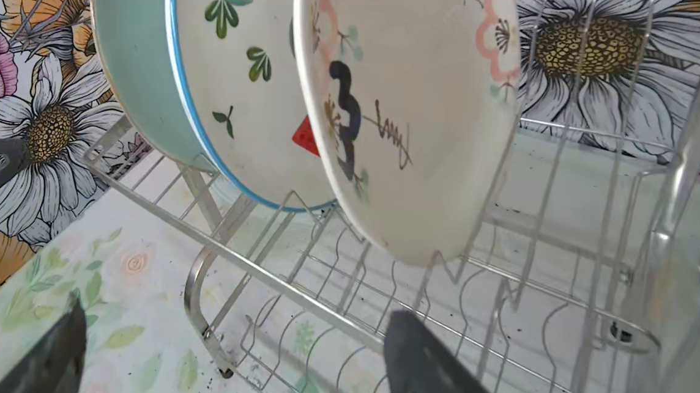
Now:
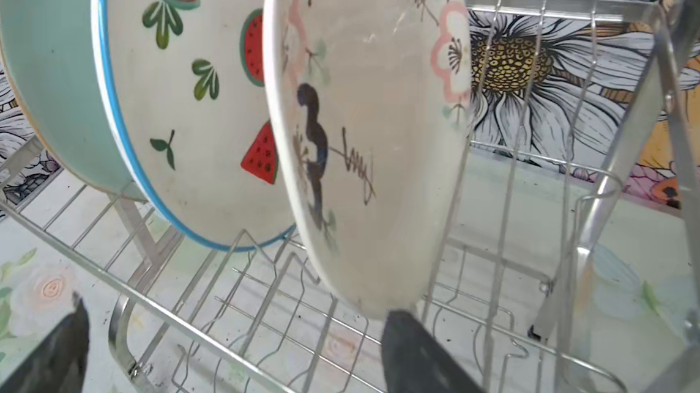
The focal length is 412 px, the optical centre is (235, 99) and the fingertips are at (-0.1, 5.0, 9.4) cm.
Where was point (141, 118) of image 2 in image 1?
[205, 96]
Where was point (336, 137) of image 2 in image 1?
[370, 108]
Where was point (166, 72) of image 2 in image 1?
[225, 58]
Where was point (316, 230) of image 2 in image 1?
[346, 181]
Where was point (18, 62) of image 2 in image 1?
[110, 55]
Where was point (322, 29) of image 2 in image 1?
[355, 15]
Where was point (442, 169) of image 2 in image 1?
[487, 144]
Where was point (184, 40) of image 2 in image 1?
[239, 30]
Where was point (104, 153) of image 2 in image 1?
[177, 127]
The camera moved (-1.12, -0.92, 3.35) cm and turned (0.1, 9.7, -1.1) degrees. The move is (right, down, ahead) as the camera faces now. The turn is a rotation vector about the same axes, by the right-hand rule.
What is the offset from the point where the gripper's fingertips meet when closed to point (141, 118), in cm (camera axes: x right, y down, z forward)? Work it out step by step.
In image 1: (205, 96)
Lens distortion: small
With the camera's turn undone = (205, 96) rotated by (-0.1, -9.7, 1.1) degrees = (133, 95)
Disparity in y = 95 − 118 = -23 px
Pixels from centre = 95 − 99 = -4 px
Depth = (focal length × move down − pixels from centre × move ahead) ÷ disparity = (412 × (-0.92) − (-4) × 3.35) ÷ (-23) = (-379.04 − (-13.4)) ÷ (-23) = -365.64 ÷ (-23) = 15.9 cm
Right of the camera = (x − centre x) × depth ÷ focal length = (141 − 235) × 15.9 ÷ 412 = -3.6 cm
Down from the camera = (y − centre y) × depth ÷ focal length = (118 − 99) × 15.9 ÷ 412 = 0.7 cm
Offset = (right, down, depth) − fingertips = (-3.6, 0.7, 15.9) − (-0.1, 5.0, 9.4) = (-3.5, -4.3, 6.5) cm
Would the fingertips close on that exact spot? no
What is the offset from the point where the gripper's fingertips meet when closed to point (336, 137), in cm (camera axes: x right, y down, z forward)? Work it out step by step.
In image 1: (370, 108)
Lens distortion: small
With the camera's turn undone = (370, 108) rotated by (-0.1, -9.7, 1.1) degrees = (296, 110)
Disparity in x = 296 − 336 = -40 px
Pixels from centre = 296 − 235 = 61 px
Depth = (focal length × move right − pixels from centre × move ahead) ÷ disparity = (412 × (-1.12) − 61 × 3.35) ÷ (-40) = (-461.44 − 204.35) ÷ (-40) = -665.79 ÷ (-40) = 16.6 cm
Right of the camera = (x − centre x) × depth ÷ focal length = (336 − 235) × 16.6 ÷ 412 = 4.1 cm
Down from the camera = (y − centre y) × depth ÷ focal length = (137 − 99) × 16.6 ÷ 412 = 1.5 cm
Offset = (right, down, depth) − fingertips = (4.1, 1.5, 16.6) − (-0.1, 5.0, 9.4) = (4.2, -3.5, 7.2) cm
Would the fingertips close on that exact spot? no
